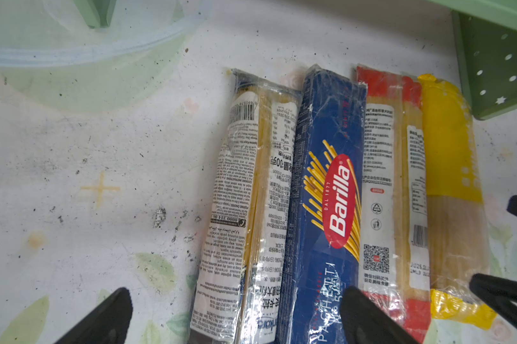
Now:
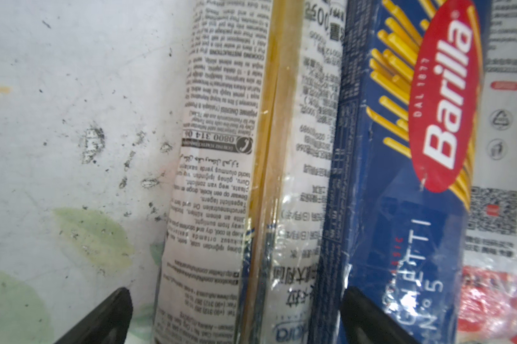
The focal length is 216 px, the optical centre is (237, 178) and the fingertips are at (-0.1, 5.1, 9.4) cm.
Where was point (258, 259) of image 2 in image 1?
[248, 281]
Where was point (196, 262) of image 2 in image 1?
[217, 282]
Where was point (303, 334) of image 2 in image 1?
[272, 326]
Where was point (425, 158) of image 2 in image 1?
[330, 231]
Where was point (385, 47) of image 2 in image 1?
[310, 175]
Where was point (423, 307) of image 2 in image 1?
[333, 310]
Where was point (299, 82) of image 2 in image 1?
[268, 193]
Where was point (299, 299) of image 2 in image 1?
[269, 304]
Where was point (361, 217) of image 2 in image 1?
[302, 260]
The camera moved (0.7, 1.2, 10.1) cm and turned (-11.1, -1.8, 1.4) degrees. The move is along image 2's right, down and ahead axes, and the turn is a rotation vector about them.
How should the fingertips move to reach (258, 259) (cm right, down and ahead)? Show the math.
Match in image 1: (248, 281)
Lens distortion: small, but non-square pixels can throw off triangulation
Depth by eye: about 9.0 cm
Right of the camera: about 0.9 cm
Down from the camera: about 3.1 cm
Offset = (right, down, depth) - fingertips = (0.9, 3.1, 9.0) - (-0.1, 5.1, 9.4) = (1.0, -2.0, -0.4) cm
Between the fingers? no
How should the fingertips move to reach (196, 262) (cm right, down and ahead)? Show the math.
Match in image 1: (217, 282)
Lens distortion: small, but non-square pixels can throw off triangulation
Depth by eye: about 8.9 cm
Right of the camera: about -1.7 cm
Down from the camera: about 3.2 cm
Offset = (right, down, depth) - fingertips = (-1.7, 3.2, 8.9) - (-0.1, 5.1, 9.4) = (-1.6, -1.9, -0.5) cm
Between the fingers? no
